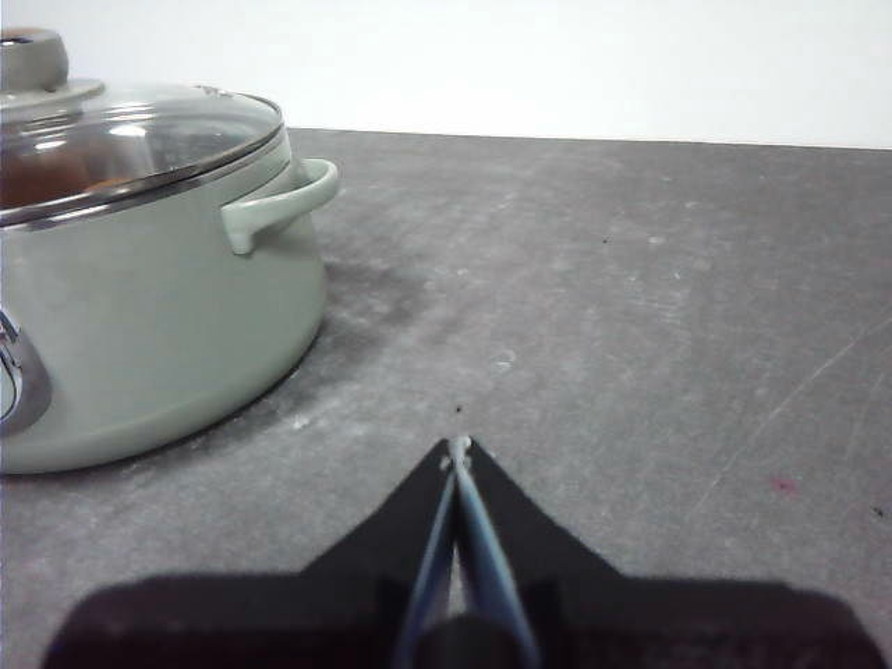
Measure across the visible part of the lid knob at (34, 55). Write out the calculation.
Physical size ≈ 3.0 cm
Edges: (34, 28), (34, 89)
Size in pixels = 89 − 28 = 61 px
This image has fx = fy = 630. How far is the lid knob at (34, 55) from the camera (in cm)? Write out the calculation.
Depth = focal length × physical size ÷ size in pixels = 630 × 3.0 ÷ 61 = 31.0 cm
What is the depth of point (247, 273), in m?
0.31
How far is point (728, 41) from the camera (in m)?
0.66
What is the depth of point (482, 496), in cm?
10.1
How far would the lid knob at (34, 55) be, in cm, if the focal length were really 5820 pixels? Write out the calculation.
Depth = focal length × physical size ÷ size in pixels = 5820 × 3.0 ÷ 61 = 286.2 cm
